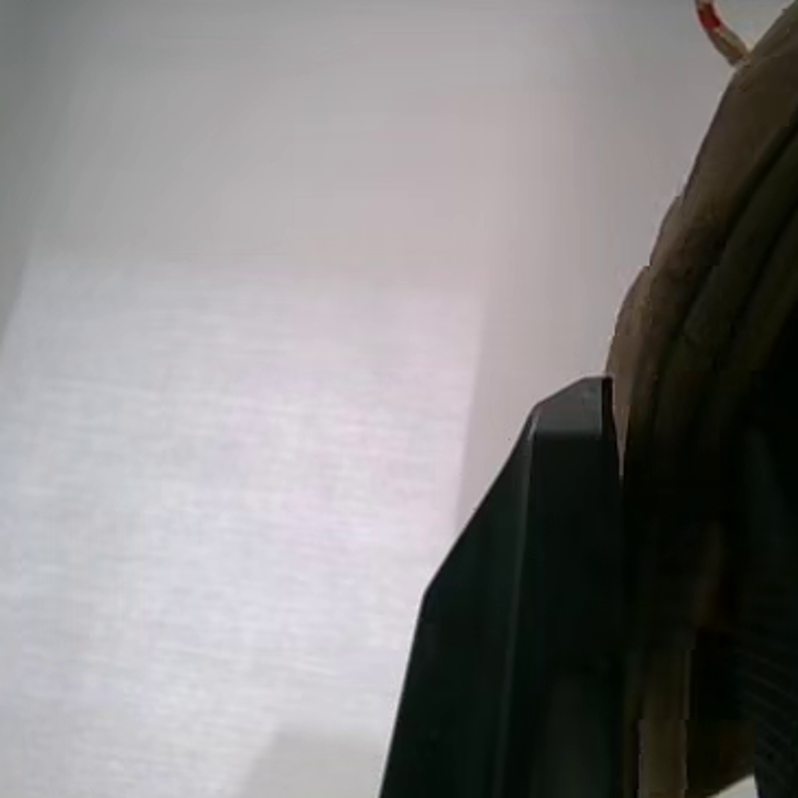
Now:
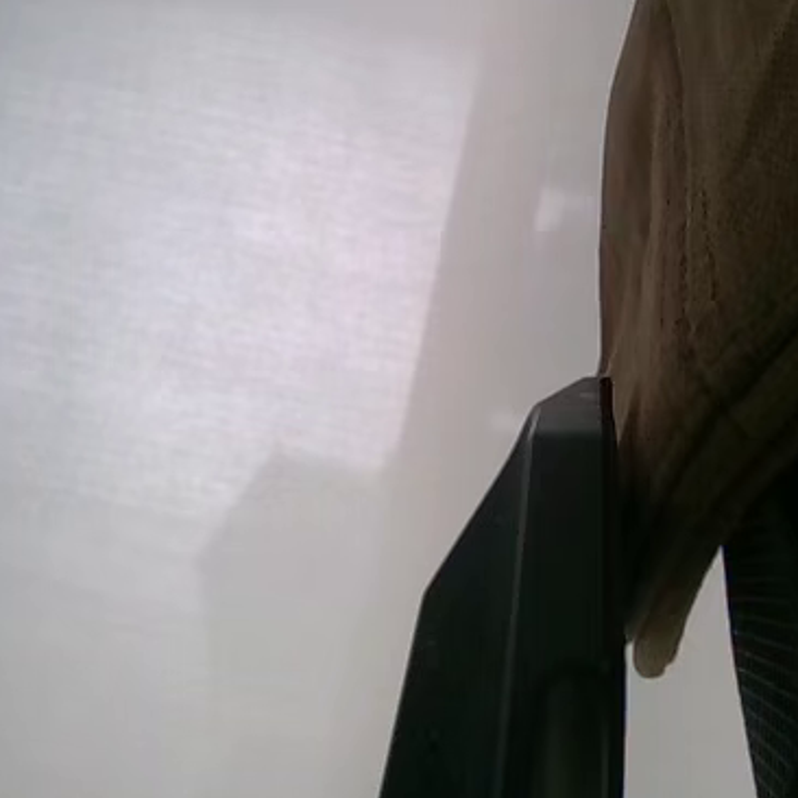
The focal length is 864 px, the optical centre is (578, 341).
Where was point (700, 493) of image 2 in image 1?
on the gripper
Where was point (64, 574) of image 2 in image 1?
out of view
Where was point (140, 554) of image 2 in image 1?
out of view
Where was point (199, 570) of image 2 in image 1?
out of view
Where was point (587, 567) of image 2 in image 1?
on the gripper
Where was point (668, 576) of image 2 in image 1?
on the gripper
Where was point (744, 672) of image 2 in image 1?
on the gripper
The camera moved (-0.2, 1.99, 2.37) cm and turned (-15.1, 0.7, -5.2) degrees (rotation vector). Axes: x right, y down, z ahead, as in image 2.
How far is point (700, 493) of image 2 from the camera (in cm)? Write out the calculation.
In image 1: it moves with the camera, so can't triangulate
Depth ≈ 6.7 cm
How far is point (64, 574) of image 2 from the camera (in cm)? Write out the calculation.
In image 1: out of view, so can't triangulate
Depth ≈ 63.0 cm
